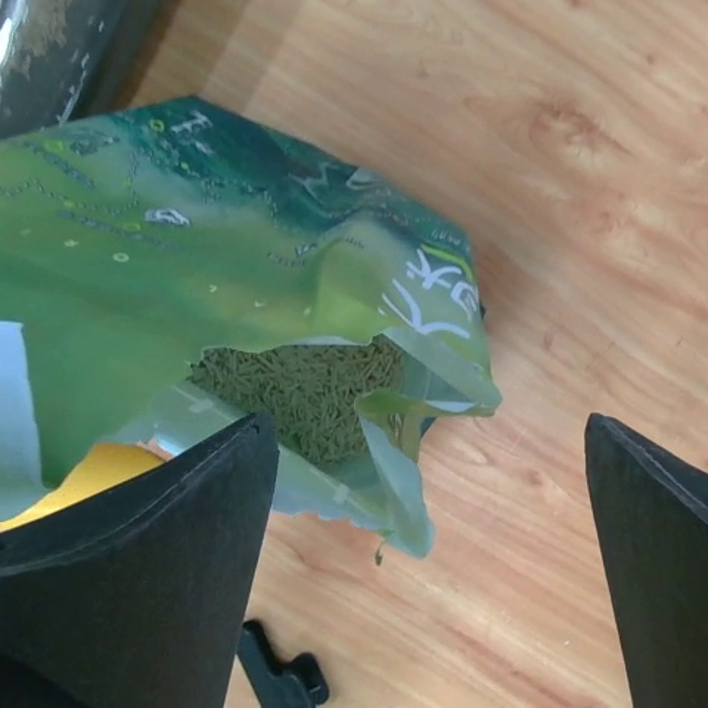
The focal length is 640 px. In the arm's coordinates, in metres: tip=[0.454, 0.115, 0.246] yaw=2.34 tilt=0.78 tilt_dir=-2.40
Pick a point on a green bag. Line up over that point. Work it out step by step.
Green bag: at (158, 232)
Spot straight below the gripper: (416, 344)
Offset right in the image ~ -0.074 m
Offset up in the image ~ 0.050 m
Image right, in the arm's axes = (cos(yaw), sin(yaw)) = (cos(2.34), sin(2.34)) = (-0.696, 0.718)
Image up, in the arm's axes = (-sin(yaw), cos(yaw)) = (-0.718, -0.696)
Move = offset right * image right + offset up * image up = -0.074 * (-0.696, 0.718) + 0.050 * (-0.718, -0.696) = (0.016, -0.088) m
Goal = tip + move = (0.454, 0.115) + (0.016, -0.088) = (0.470, 0.027) m
Length of the move = sqrt(0.016**2 + (-0.088)**2) = 0.089 m
Lined up before the move (within 0.02 m)? 0.089 >= 0.02, so no
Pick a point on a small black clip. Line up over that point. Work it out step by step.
Small black clip: at (288, 682)
Spot straight below the gripper: (416, 344)
Offset right in the image ~ -0.081 m
Offset up in the image ~ -0.207 m
Image right, in the arm's axes = (cos(yaw), sin(yaw)) = (cos(2.34), sin(2.34)) = (-0.696, 0.718)
Image up, in the arm's axes = (-sin(yaw), cos(yaw)) = (-0.718, -0.696)
Move = offset right * image right + offset up * image up = -0.081 * (-0.696, 0.718) + (-0.207) * (-0.718, -0.696) = (0.205, 0.086) m
Goal = tip + move = (0.454, 0.115) + (0.205, 0.086) = (0.659, 0.201) m
Length of the move = sqrt(0.205**2 + 0.086**2) = 0.222 m
Lined up before the move (within 0.02 m)? 0.222 >= 0.02, so no
